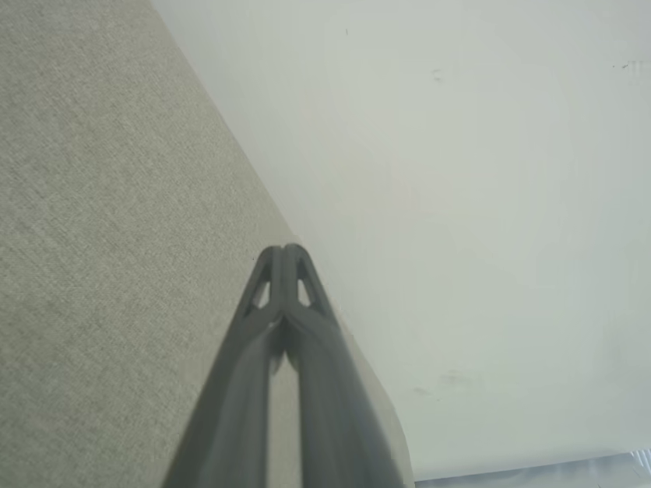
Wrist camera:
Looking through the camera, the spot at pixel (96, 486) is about 0.16 meters away.
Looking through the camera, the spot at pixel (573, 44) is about 0.53 meters away.
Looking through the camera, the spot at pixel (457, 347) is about 0.90 meters away.
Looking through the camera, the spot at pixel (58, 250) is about 0.17 meters away.
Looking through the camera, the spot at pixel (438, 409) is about 1.05 meters away.
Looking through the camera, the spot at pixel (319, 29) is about 0.53 meters away.
